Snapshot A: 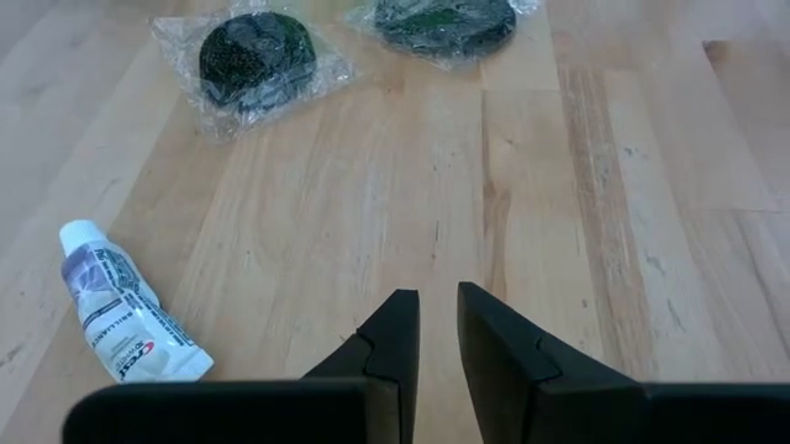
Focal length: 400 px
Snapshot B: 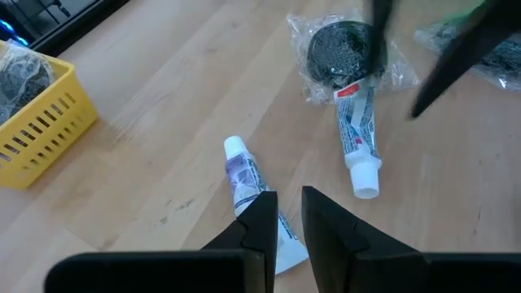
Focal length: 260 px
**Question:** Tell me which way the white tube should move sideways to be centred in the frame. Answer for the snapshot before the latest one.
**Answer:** right

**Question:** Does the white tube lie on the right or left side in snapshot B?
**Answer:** right

